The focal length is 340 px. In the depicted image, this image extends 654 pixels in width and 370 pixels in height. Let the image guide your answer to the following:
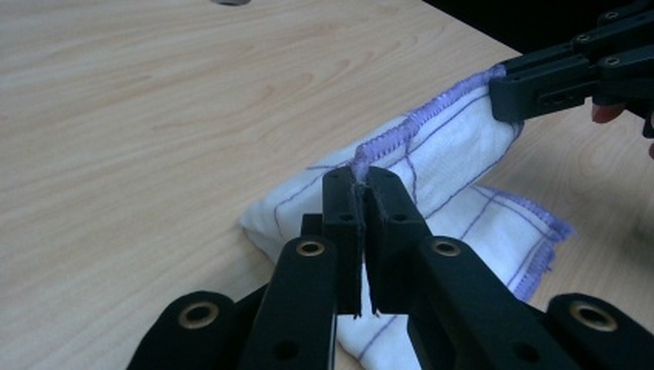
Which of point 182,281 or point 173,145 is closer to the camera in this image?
point 182,281

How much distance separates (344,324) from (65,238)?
0.474 ft

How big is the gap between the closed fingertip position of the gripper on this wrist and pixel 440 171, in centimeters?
3.6

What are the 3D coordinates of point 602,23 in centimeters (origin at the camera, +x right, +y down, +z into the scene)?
(14.3, -8.3, 17.1)

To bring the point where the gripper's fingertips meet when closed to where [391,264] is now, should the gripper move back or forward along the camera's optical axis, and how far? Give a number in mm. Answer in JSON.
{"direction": "back", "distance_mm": 36}

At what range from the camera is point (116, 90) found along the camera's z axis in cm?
24.2

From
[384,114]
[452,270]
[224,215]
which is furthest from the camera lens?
[384,114]

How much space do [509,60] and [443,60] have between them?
207 millimetres

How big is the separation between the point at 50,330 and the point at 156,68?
20.1 centimetres

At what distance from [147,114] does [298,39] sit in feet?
0.566

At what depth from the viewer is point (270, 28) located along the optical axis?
13.43 inches

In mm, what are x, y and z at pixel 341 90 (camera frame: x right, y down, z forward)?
(14, -82, 290)

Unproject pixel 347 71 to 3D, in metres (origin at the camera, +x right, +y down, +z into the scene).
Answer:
(0.021, -0.105, 0.311)

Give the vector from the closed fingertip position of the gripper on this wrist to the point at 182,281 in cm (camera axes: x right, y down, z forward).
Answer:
(-8.0, 4.1, 4.9)

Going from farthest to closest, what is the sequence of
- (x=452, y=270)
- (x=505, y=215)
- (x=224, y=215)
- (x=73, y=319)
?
(x=505, y=215), (x=224, y=215), (x=73, y=319), (x=452, y=270)

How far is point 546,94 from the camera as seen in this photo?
0.152m

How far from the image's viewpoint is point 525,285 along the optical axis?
0.192m

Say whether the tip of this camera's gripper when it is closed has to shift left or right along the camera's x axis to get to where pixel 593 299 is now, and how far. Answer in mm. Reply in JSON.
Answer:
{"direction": "right", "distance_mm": 36}

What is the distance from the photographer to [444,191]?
0.130 m

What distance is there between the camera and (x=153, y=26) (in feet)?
0.999

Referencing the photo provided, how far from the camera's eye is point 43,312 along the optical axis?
0.144m

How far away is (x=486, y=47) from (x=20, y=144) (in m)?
0.454

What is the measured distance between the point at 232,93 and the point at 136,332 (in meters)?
0.180

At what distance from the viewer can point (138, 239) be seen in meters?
0.171

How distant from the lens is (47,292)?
0.488 ft

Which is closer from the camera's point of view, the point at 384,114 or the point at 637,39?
the point at 637,39

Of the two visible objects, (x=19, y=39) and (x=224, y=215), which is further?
(x=19, y=39)
